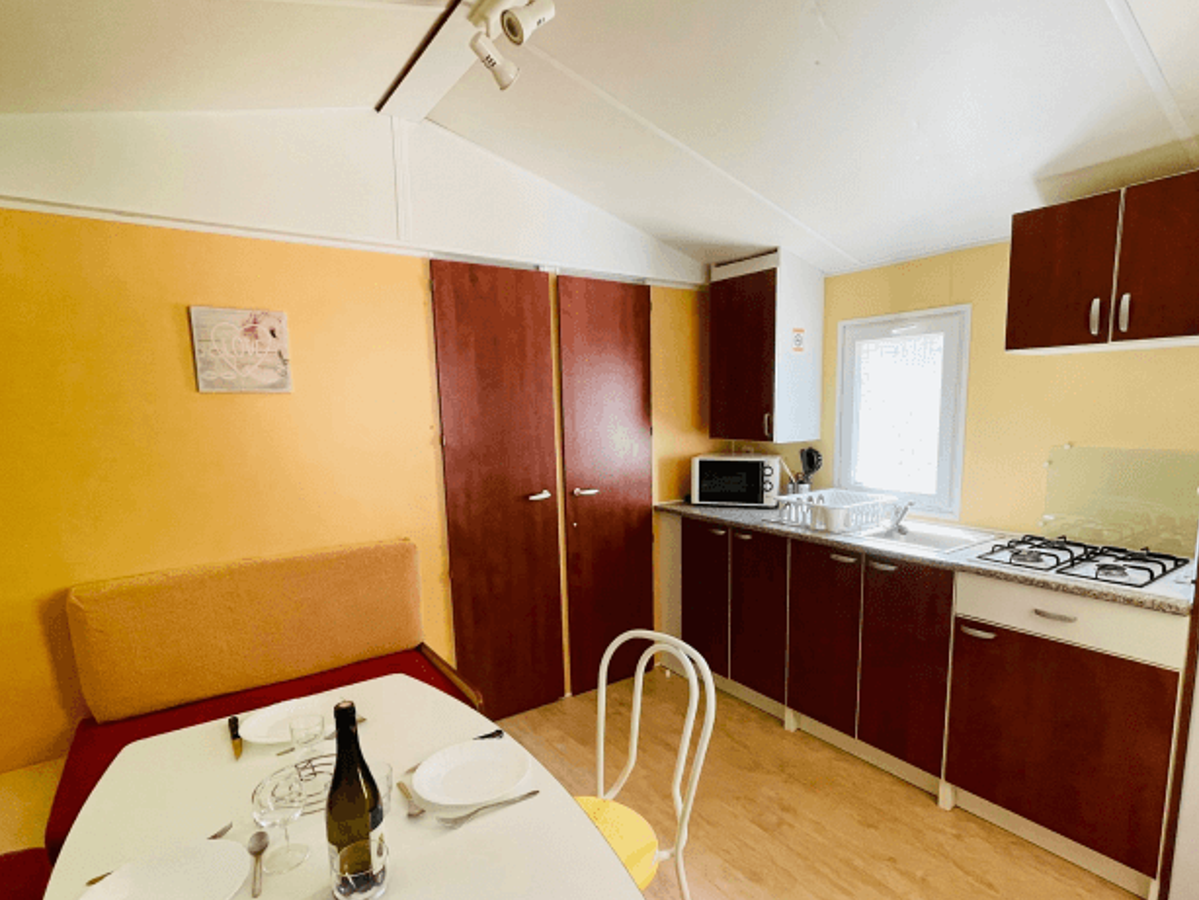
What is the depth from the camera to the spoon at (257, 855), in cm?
104.7
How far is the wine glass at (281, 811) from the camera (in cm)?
112.0
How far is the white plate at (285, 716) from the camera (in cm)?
145.9
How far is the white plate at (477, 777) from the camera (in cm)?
122.9
